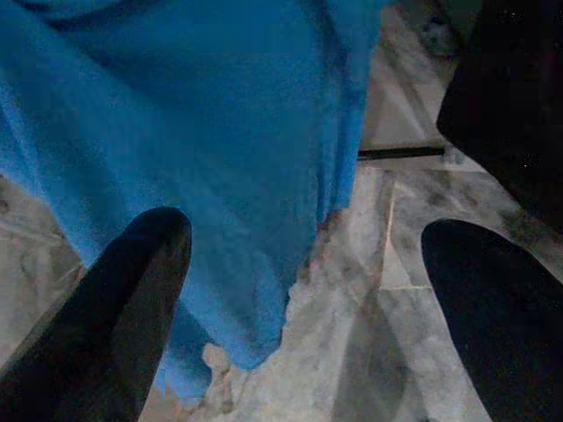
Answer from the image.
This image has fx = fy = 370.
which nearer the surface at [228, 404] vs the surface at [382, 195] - the surface at [228, 404]
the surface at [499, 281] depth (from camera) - 70 mm
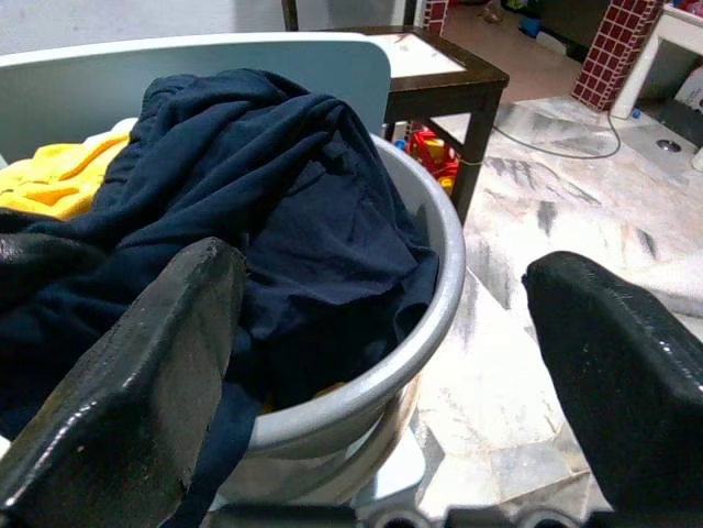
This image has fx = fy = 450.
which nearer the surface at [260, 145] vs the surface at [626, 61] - the surface at [260, 145]
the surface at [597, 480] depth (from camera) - 77 mm
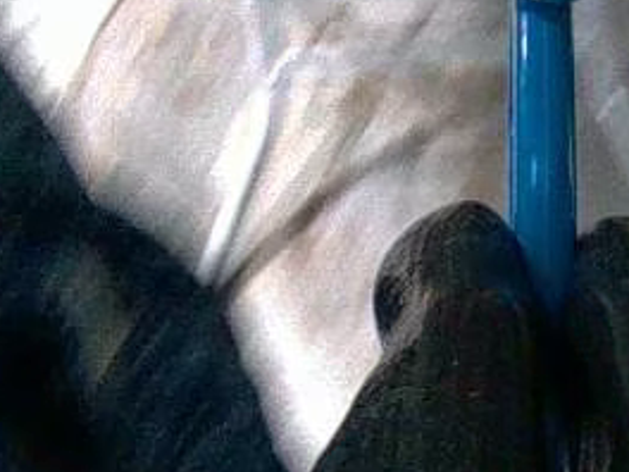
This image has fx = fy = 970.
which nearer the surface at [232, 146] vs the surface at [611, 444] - the surface at [611, 444]
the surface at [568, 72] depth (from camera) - 101 mm
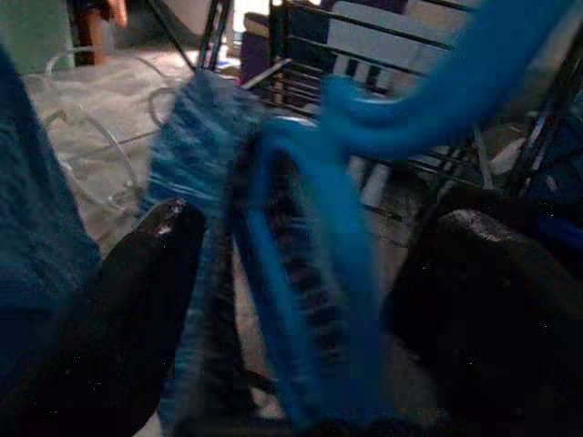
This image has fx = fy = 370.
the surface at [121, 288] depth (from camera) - 61 mm
